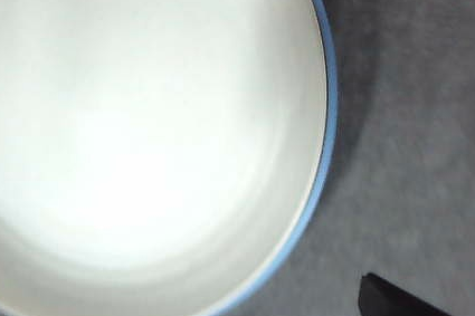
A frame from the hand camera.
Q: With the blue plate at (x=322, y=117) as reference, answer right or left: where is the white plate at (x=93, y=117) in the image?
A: Left
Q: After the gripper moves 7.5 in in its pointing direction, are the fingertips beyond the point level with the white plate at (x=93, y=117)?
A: Yes
